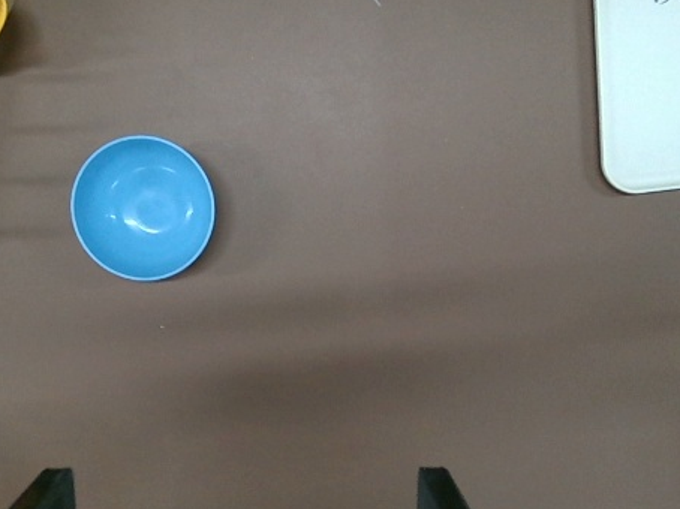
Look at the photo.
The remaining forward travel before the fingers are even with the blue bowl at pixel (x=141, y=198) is forty-two centimetres.
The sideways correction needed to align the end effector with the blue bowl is thirteen centimetres left.
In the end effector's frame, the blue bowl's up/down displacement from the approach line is nine centimetres up.
